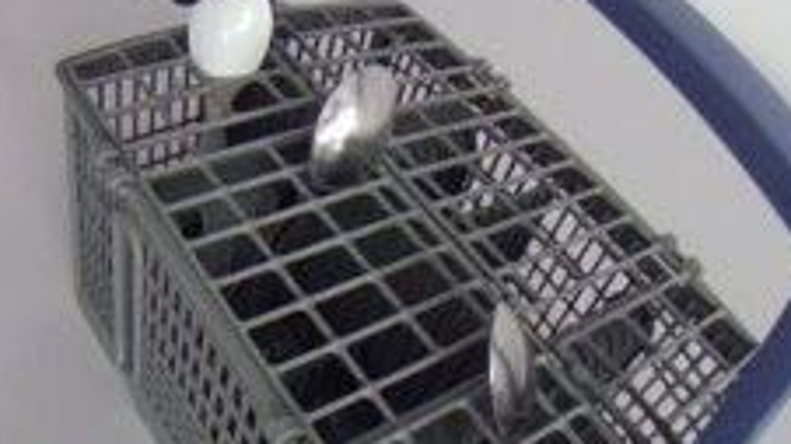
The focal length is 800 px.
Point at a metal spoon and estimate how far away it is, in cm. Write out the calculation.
Pixel: (362, 103)
Edges: (343, 178), (365, 68)
Apparent size = √((365 − 343)² + (178 − 68)²) = 112 px
Physical size ≈ 3.1 cm
Depth = focal length × physical size / apparent size = 800 × 3.1 / 112 = 22.1 cm
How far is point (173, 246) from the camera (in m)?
0.20
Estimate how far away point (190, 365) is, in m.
0.23
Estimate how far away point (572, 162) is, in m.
0.26
